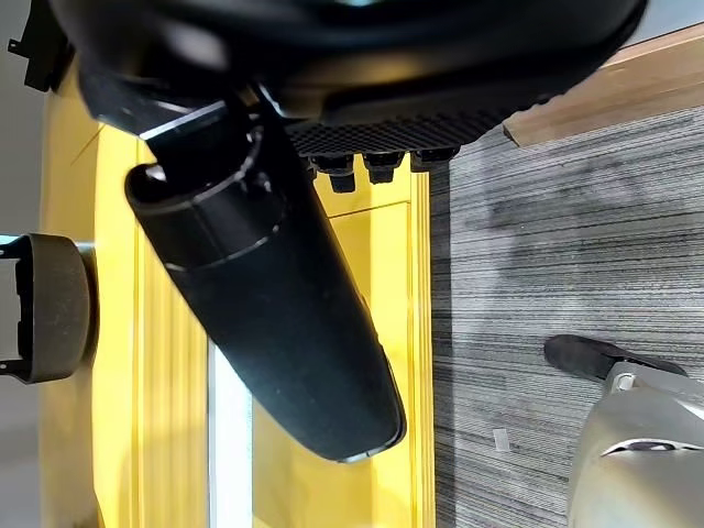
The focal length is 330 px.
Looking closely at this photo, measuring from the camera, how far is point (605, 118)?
1.674ft

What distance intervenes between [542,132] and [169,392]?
645 mm

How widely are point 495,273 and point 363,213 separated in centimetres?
27.9

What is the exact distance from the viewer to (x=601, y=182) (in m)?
0.540

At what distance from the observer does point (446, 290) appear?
70.5 cm

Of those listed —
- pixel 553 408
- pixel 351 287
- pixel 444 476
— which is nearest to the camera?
pixel 351 287

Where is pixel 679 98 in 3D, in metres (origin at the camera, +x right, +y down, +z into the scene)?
(0.447, -0.234, 0.447)

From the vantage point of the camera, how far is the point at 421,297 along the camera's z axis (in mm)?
553

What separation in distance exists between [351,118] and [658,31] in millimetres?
473

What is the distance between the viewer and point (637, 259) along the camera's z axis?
1.675ft

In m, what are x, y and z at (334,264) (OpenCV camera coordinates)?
(-0.003, -0.002, 0.073)

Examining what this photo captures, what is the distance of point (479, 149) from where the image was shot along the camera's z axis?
0.665 metres

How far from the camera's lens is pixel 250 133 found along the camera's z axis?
57 millimetres

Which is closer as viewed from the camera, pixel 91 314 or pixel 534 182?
pixel 91 314

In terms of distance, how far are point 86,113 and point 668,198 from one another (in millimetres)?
753

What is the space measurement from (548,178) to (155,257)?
614 millimetres

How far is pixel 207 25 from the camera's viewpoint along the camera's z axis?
4.4 centimetres

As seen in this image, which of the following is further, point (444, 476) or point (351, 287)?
point (444, 476)

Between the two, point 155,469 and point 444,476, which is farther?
point 444,476

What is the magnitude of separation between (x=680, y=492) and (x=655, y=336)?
0.466 metres

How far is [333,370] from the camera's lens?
0.077 meters

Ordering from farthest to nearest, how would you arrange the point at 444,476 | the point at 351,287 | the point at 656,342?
1. the point at 444,476
2. the point at 656,342
3. the point at 351,287

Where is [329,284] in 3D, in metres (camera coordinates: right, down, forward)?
(-0.004, 0.003, 0.072)
